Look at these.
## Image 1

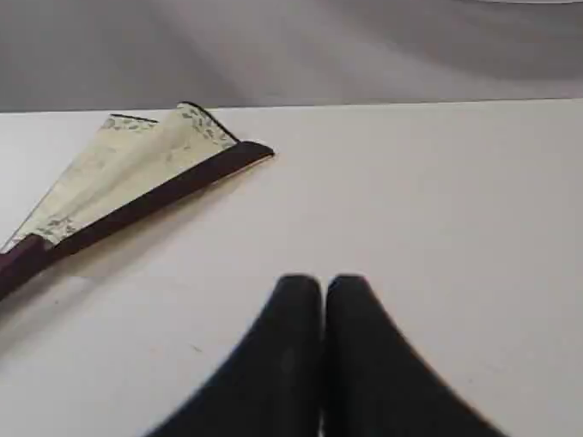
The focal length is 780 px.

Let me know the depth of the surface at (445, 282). 0.46m.
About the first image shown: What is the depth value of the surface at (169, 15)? 1.36m.
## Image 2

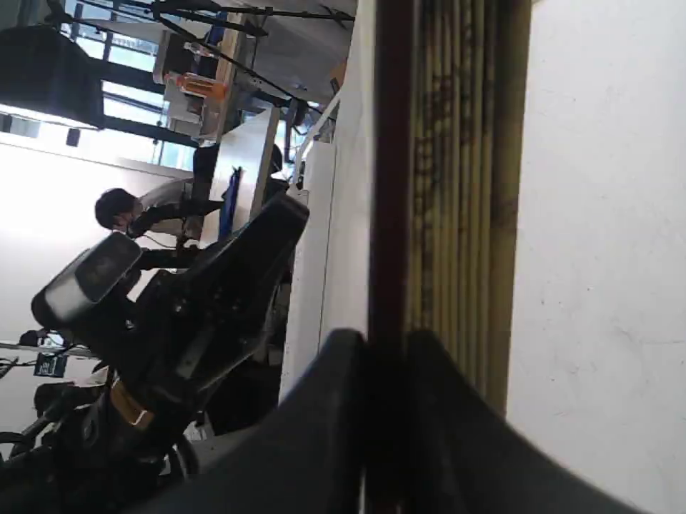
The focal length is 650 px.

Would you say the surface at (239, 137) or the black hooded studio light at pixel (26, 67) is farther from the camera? The black hooded studio light at pixel (26, 67).
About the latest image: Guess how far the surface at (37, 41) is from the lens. 3.36m.
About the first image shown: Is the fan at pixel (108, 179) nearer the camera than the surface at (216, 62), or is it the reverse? The fan at pixel (108, 179).
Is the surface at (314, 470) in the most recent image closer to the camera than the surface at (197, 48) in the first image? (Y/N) Y.
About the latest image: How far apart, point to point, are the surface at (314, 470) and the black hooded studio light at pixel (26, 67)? 3.78m.
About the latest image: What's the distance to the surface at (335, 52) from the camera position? 3.07m.
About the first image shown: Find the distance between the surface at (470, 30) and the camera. 1.39m.
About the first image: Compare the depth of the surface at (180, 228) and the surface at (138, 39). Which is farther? The surface at (138, 39).
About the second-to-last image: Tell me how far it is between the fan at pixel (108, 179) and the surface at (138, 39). 0.88m.
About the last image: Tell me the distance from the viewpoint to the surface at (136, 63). 4.20m.
